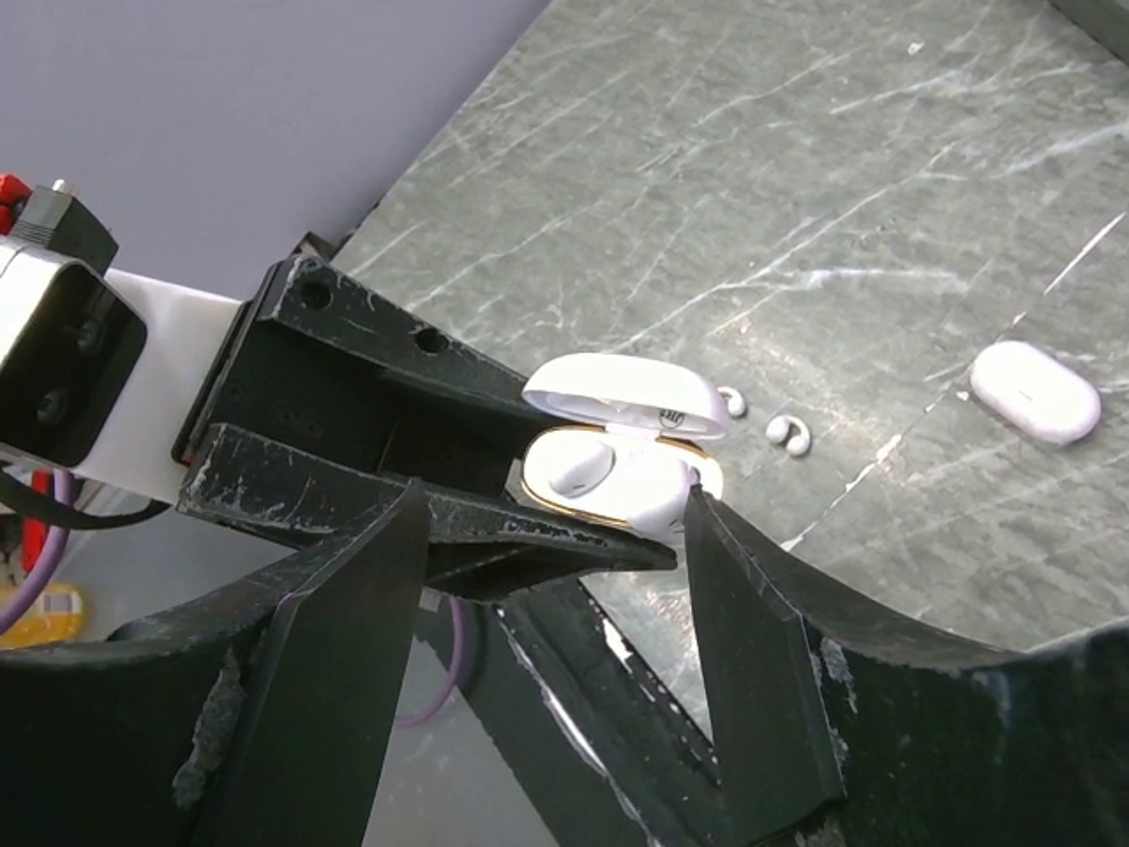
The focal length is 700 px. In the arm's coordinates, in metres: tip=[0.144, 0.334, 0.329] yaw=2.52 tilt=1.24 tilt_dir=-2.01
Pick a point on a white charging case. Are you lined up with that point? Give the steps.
White charging case: pixel (632, 404)
Spot straight below the gripper: (606, 525)
Gap right in the image ~ 0.010 m
Gap up in the image ~ 0.028 m
Image right, in the arm's axes = (cos(yaw), sin(yaw)) = (cos(2.52), sin(2.52)) = (-0.813, 0.582)
Image up, in the arm's axes = (-sin(yaw), cos(yaw)) = (-0.582, -0.813)
Move = gap right * image right + gap up * image up = 0.010 * (-0.813, 0.582) + 0.028 * (-0.582, -0.813) = (-0.024, -0.017) m
New position = tip + move = (0.144, 0.334) + (-0.024, -0.017) = (0.120, 0.317) m
Length of the move = sqrt((-0.024)**2 + (-0.017)**2) = 0.029 m
Lined up (within 0.02 m)? 0.029 >= 0.02, so no
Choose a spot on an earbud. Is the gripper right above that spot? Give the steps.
Earbud: pixel (785, 431)
Spot straight below the gripper: (606, 525)
Gap right in the image ~ -0.003 m
Gap up in the image ~ 0.104 m
Image right, in the arm's axes = (cos(yaw), sin(yaw)) = (cos(2.52), sin(2.52)) = (-0.813, 0.582)
Image up, in the arm's axes = (-sin(yaw), cos(yaw)) = (-0.582, -0.813)
Move = gap right * image right + gap up * image up = -0.003 * (-0.813, 0.582) + 0.104 * (-0.582, -0.813) = (-0.058, -0.086) m
New position = tip + move = (0.144, 0.334) + (-0.058, -0.086) = (0.086, 0.248) m
Length of the move = sqrt((-0.058)**2 + (-0.086)**2) = 0.104 m
Lined up (within 0.02 m)? 0.104 >= 0.02, so no
